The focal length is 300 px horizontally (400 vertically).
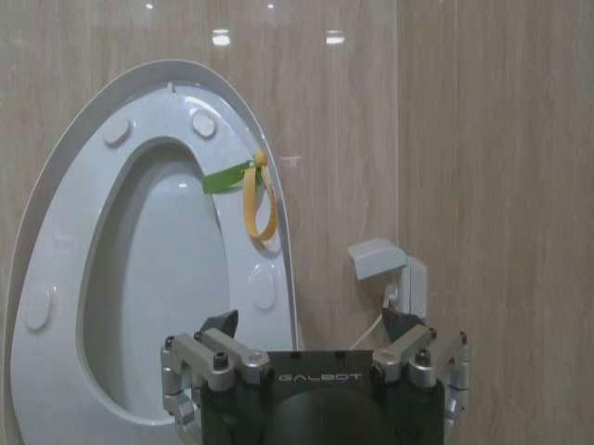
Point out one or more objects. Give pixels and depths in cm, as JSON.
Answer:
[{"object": "yellow-green strap", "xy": [250, 193], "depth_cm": 38.0}]

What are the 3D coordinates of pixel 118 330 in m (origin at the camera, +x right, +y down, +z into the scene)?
(-0.272, 0.117, 0.445)

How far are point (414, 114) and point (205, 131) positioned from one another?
473 mm

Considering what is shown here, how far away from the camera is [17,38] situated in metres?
0.68

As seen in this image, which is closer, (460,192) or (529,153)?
(529,153)

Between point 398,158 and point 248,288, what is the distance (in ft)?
1.56

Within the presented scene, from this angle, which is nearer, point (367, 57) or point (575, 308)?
point (575, 308)

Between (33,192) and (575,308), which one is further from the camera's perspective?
(33,192)

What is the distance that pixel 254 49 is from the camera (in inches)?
27.24

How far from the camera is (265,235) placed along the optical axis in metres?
0.36

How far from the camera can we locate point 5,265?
66.4cm

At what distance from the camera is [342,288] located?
0.69 metres

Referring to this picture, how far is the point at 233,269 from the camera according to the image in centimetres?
38.4

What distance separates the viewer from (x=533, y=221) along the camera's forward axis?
358mm

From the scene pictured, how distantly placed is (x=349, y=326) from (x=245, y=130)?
0.42 metres

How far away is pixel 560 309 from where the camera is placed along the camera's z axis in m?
0.32

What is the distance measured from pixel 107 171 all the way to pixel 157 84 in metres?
0.14

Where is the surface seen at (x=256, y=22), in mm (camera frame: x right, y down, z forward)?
(-99, -360, 694)
